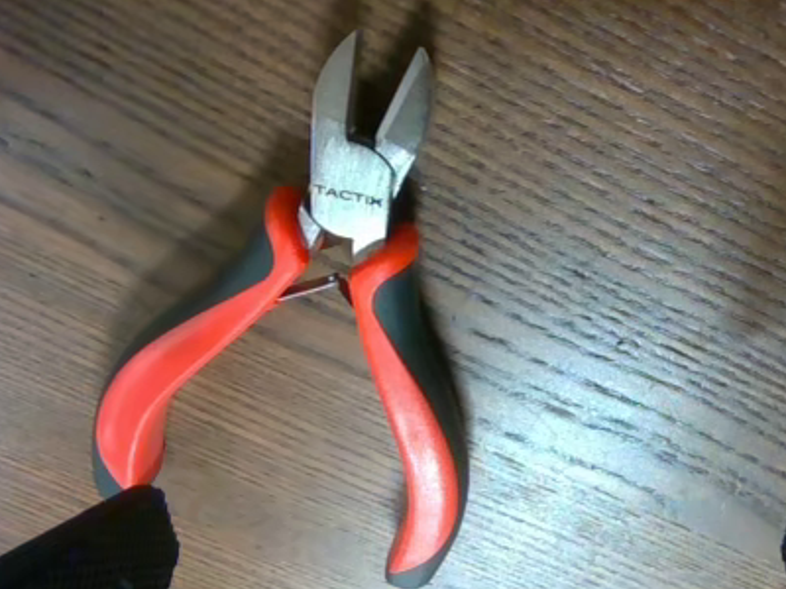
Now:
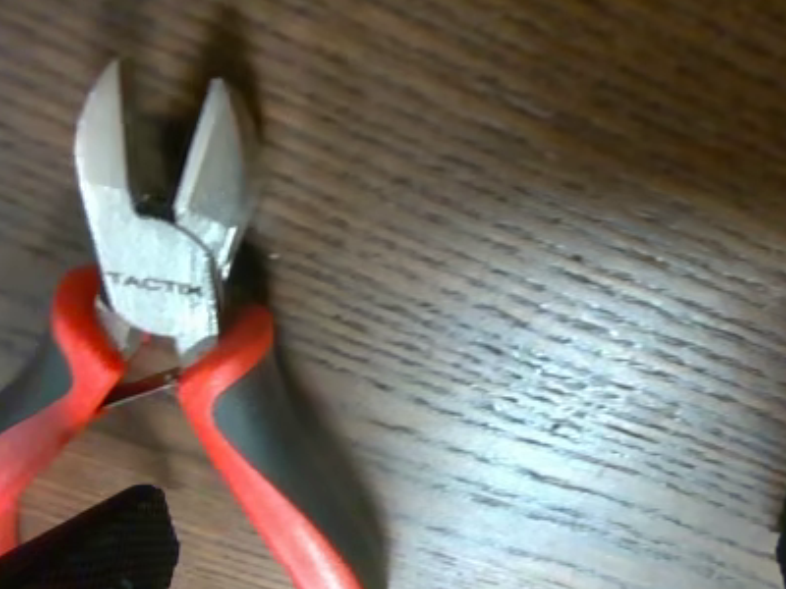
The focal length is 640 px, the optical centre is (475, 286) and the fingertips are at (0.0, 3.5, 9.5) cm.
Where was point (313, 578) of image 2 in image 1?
[421, 453]
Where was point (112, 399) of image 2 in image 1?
[288, 292]
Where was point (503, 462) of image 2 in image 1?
[574, 374]
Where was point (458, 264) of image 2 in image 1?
[562, 202]
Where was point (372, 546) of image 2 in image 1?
[460, 446]
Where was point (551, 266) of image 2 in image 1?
[630, 206]
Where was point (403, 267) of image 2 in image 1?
[520, 203]
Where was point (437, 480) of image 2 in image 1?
[518, 388]
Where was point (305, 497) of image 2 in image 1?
[425, 383]
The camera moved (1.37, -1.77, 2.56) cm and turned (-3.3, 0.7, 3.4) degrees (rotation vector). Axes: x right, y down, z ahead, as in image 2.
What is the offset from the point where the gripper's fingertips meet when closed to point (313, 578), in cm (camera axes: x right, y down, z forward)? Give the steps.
Same point in image 1: (421, 453)
Lens distortion: small
Corrected for the turn = (421, 453) rotated by (3.3, -0.7, -3.4) degrees = (423, 417)
Shift in y = 417 - 578 = -161 px
Pixels from centre = 417 - 286 = 131 px
Depth = (focal length * move down - pixels from centre * move ahead) / shift = (640 * (-1.77) - 131 * 2.56) / (-161) = (-1132.8 - 335.36) / (-161) = -1468.16 / (-161) = 9.1 cm
Right of the camera = (x - centre x) * depth / focal length = (313 - 475) * 9.1 / 640 = -2.3 cm
Down from the camera = (y - centre y) * depth / focal length = (578 - 286) * 9.1 / 640 = 4.2 cm
Offset = (right, down, depth) - fingertips = (-2.3, 4.2, 9.1) - (0.0, 3.5, 9.5) = (-2.3, 0.7, -0.4) cm
Between the fingers? maybe
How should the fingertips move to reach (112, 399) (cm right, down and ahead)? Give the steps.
Same point in image 1: (288, 292)
Lens distortion: small
Corrected for the turn = (288, 292) rotated by (3.3, -0.7, -3.4) degrees = (279, 266)
Shift in x = 279 - 112 = 167 px
Pixels from centre = 279 - 475 = -196 px
Depth = (focal length * move right - pixels from centre * move ahead) / shift = (640 * 1.37 - (-196) * 2.56) / 167 = (876.8 - (-501.76)) / 167 = 1378.56 / 167 = 8.3 cm
Right of the camera = (x - centre x) * depth / focal length = (112 - 475) * 8.3 / 640 = -4.7 cm
Down from the camera = (y - centre y) * depth / focal length = (399 - 286) * 8.3 / 640 = 1.5 cm
Offset = (right, down, depth) - fingertips = (-4.7, 1.5, 8.3) - (0.0, 3.5, 9.5) = (-4.7, -2.0, -1.2) cm
Between the fingers? no
